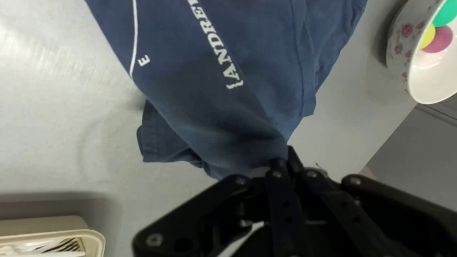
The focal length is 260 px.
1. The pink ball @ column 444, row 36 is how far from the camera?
36.1 centimeters.
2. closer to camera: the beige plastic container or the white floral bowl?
The beige plastic container.
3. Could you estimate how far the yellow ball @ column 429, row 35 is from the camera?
34.7 centimeters.
